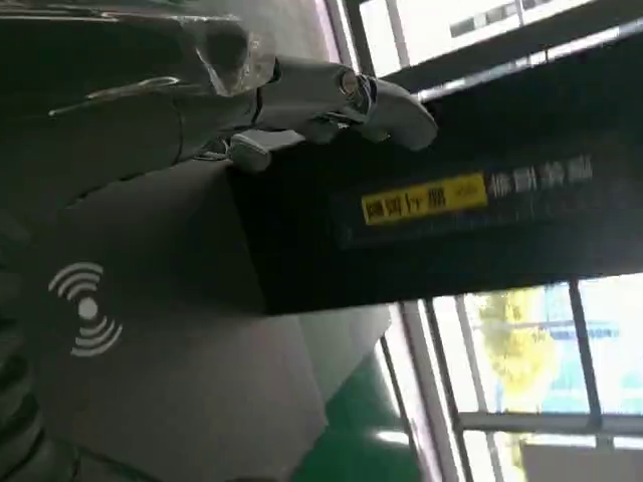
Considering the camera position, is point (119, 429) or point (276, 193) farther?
point (276, 193)

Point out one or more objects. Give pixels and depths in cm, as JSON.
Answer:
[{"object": "black scanner column", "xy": [497, 192], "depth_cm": 30.2}]

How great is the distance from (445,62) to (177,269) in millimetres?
2409

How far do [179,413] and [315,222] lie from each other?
0.609 ft

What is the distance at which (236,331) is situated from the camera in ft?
1.277

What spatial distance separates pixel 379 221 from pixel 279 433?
23.2 centimetres

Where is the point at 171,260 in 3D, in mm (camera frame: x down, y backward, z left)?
(16, -342, 119)

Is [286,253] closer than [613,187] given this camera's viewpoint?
No

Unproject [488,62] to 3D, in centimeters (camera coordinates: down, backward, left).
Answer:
(-95.5, -227.9, -89.5)

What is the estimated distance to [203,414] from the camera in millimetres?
341

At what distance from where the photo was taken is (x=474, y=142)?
0.303 m

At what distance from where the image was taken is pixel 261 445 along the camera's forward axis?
39.3 cm

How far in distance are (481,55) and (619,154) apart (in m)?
2.331

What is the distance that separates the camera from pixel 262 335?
420mm

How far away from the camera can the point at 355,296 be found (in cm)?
37.6

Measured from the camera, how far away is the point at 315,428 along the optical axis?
1.552ft

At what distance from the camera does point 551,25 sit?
2.116 metres
